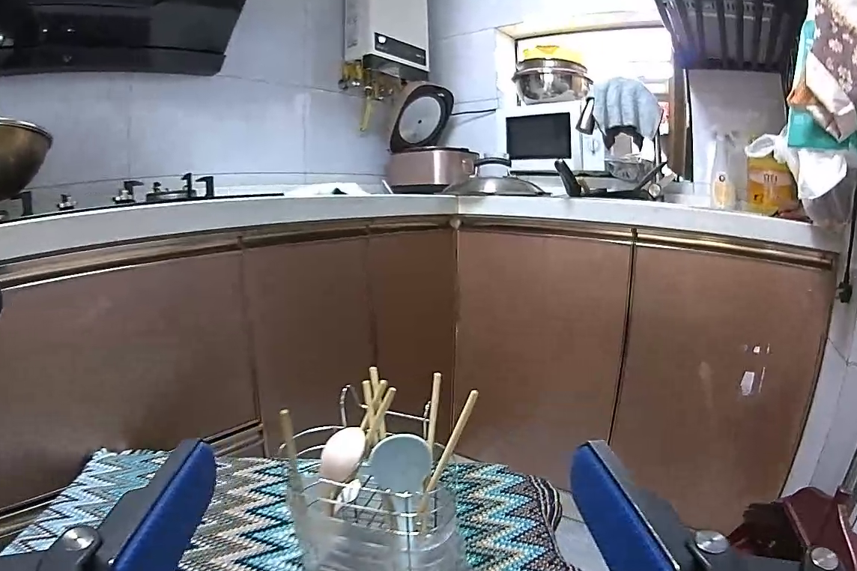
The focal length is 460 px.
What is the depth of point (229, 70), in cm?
115.9
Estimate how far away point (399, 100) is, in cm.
149.5
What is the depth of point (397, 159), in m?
1.559
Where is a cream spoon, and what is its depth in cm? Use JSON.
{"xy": [344, 454], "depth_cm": 34.9}
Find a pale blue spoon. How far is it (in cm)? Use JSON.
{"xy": [400, 464], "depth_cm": 34.5}
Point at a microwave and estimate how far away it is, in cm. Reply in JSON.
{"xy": [539, 138], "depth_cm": 144.8}
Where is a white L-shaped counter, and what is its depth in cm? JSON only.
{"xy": [309, 216], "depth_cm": 78.1}
